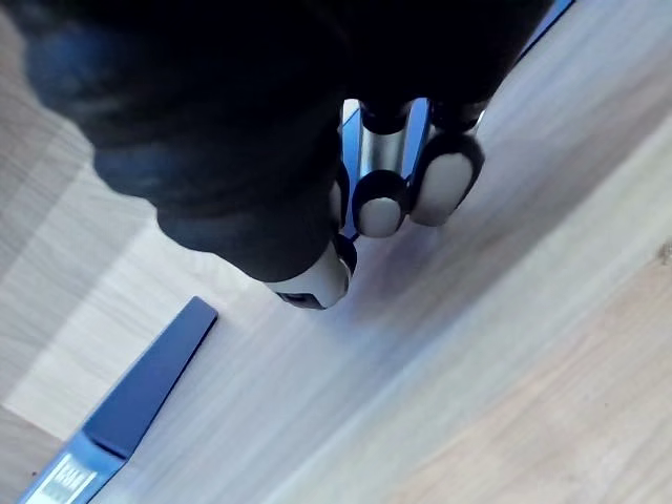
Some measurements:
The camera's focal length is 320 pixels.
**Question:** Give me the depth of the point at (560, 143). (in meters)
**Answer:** 0.112

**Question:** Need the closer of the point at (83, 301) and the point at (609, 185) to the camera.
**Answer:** point at (609, 185)

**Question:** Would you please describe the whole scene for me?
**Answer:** A dark robotic hand with light grey fingertips reaches in from the top of the view, over a pale surface with a wood-like grain. A blue object with a whitish label lies at the lower left, and more blue shows behind the fingers. The picture is somewhat blurry and the surfaces run diagonally across it.

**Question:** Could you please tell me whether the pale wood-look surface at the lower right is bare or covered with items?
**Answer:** The pale wood-look surface at the lower right is bare.

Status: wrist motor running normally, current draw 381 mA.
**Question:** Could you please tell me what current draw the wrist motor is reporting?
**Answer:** The wrist motor is reporting a current draw of 381 mA.

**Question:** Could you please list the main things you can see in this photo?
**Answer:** I can see a black robotic hand with pale fingertips, blue objects, one of which carries a whitish label, and pale wood-look surfaces.

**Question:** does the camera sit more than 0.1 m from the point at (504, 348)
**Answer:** No

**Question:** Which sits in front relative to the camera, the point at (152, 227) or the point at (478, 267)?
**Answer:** point at (478, 267)

